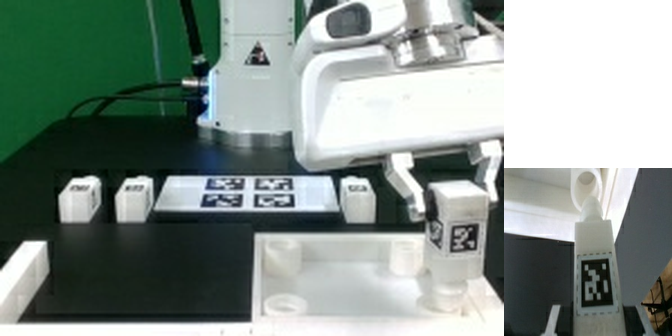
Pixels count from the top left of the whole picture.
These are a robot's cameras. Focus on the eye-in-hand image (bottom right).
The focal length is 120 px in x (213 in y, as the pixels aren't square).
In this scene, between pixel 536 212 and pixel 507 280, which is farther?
pixel 507 280

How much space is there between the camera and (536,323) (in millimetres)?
329

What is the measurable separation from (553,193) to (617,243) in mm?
119

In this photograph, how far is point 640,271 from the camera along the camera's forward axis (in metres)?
0.254

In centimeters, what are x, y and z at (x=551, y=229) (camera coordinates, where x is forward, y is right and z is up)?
(14.1, -4.5, 1.4)

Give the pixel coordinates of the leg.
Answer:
(595,258)

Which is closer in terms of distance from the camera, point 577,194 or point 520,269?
point 577,194

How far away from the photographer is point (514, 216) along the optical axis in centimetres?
13.0

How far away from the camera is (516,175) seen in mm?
137

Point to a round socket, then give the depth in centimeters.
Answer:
(586, 178), 14.4 centimeters

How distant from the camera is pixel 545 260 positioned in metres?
0.213

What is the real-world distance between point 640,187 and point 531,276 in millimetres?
208

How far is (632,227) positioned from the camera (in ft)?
0.637

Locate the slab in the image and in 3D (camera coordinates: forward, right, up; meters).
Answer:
(534, 205), at (0.128, -0.059, 0.027)

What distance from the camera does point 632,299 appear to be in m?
0.308

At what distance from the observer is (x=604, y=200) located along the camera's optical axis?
0.434ft

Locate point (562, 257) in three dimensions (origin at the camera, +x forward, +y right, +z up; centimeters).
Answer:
(21.3, -4.7, -0.7)

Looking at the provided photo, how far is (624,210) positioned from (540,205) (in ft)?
0.312

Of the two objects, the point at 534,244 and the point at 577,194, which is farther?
the point at 534,244

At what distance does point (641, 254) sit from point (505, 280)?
0.871ft
